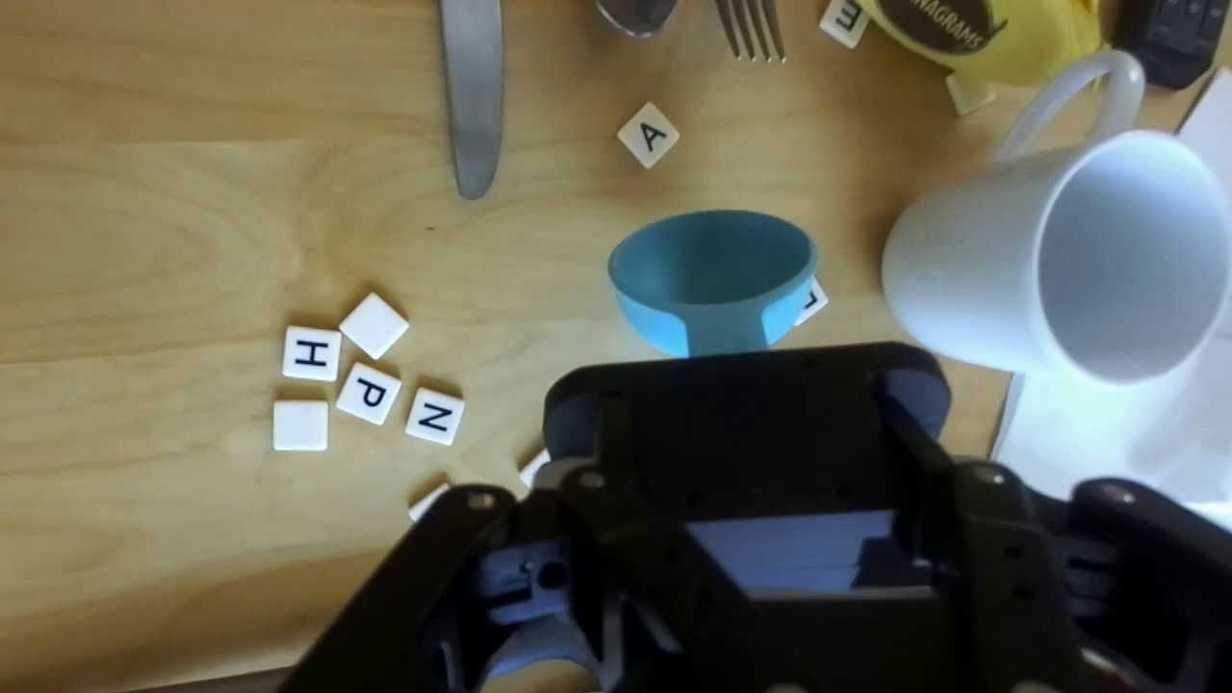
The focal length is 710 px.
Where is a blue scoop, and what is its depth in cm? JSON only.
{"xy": [712, 272], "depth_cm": 21.7}
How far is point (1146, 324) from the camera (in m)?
0.248
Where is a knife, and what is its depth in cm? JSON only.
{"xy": [473, 35], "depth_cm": 26.4}
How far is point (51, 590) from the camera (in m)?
0.253
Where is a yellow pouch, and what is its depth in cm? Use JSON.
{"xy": [1007, 41], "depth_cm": 28.0}
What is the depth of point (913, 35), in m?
0.292
